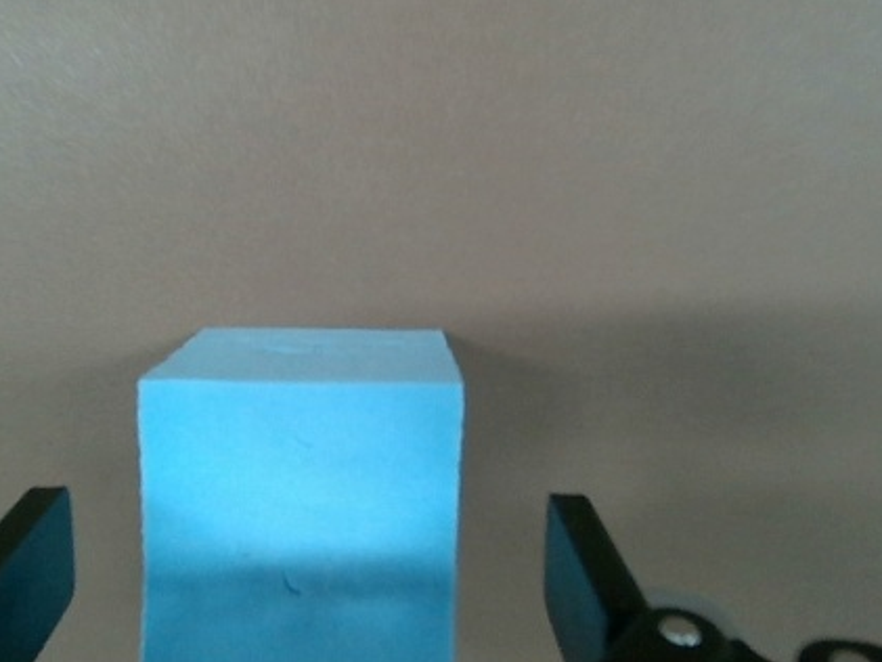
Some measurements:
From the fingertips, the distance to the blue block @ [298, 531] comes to 0.018 metres.
